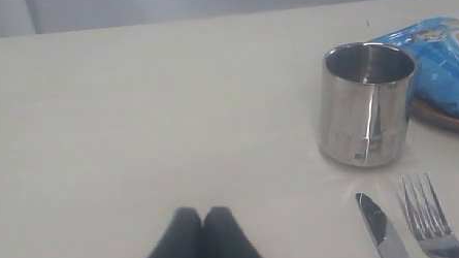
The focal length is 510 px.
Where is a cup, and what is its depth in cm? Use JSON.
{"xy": [366, 94], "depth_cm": 36.7}
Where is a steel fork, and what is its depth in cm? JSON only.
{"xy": [428, 224], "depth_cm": 35.1}
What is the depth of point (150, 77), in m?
0.570
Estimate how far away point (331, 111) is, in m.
0.394
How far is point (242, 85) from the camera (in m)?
0.538
